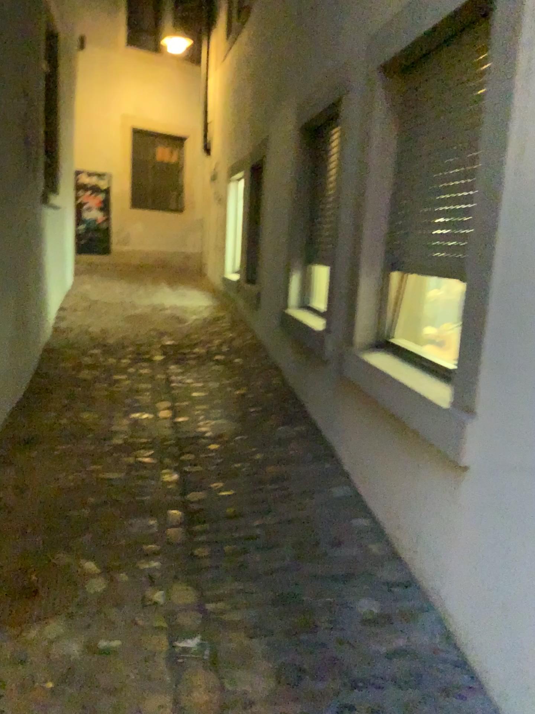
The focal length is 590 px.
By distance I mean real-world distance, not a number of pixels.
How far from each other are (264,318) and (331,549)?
8.81ft

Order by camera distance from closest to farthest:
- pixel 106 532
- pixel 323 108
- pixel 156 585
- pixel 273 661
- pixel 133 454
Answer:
pixel 273 661 → pixel 156 585 → pixel 106 532 → pixel 133 454 → pixel 323 108

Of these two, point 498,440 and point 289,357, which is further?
point 289,357

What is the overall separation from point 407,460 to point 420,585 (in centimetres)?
39

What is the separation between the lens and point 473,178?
166cm

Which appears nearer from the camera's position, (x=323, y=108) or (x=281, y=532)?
(x=281, y=532)

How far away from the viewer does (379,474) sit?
2.24m

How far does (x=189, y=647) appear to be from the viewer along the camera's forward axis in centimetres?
167

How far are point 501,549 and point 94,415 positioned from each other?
2.38m

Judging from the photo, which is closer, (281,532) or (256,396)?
(281,532)

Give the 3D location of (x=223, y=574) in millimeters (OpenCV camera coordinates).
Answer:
(-146, 757, 1995)

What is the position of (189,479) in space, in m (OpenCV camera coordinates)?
(-0.34, 0.58, 2.66)

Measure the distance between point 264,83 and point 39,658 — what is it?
4402mm

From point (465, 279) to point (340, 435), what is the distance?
123 centimetres

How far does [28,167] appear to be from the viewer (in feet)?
12.7

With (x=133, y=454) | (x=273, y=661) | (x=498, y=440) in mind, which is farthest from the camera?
(x=133, y=454)

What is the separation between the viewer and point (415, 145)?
2221mm

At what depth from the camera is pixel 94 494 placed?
245 cm

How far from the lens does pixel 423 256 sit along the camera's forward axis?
2.14 metres

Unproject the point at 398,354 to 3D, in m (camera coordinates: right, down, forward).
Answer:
(0.57, 0.02, 2.56)

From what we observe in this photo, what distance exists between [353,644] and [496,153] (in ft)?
4.56

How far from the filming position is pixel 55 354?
4.37m

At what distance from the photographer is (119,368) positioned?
4.21 meters
